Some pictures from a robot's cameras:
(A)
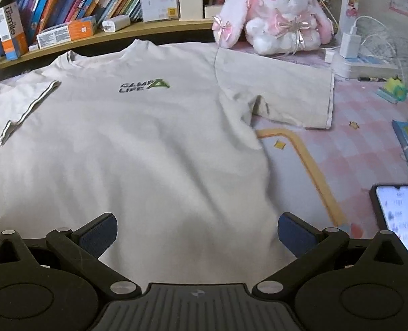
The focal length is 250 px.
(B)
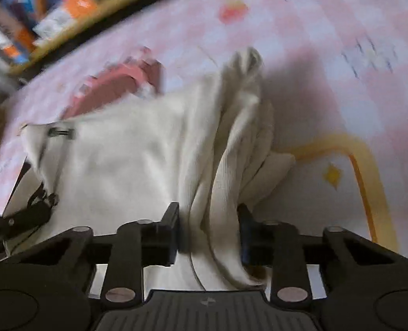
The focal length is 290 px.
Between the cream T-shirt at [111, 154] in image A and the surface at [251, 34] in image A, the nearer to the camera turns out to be the cream T-shirt at [111, 154] in image A.
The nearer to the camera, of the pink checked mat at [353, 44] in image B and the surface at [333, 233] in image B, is the surface at [333, 233] in image B.
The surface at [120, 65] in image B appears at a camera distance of 34.8 cm.
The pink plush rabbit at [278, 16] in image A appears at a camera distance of 38.7 cm.
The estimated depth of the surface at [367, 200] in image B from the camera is 15.2 cm.
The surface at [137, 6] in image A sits 48.5 cm from the camera.
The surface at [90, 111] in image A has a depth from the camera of 31.8 cm.
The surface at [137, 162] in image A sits 24.9 cm from the camera.
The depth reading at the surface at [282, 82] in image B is 21.6 cm.
